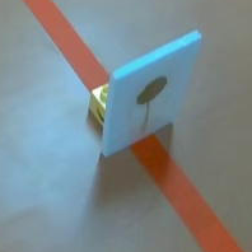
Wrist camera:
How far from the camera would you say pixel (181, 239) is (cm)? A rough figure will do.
30 cm
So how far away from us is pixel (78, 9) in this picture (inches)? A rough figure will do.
15 in
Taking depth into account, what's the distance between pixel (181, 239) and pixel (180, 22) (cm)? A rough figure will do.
17 cm
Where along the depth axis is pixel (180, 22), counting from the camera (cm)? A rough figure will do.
39 cm
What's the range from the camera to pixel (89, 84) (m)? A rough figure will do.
0.35 m
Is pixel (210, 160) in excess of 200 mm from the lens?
yes
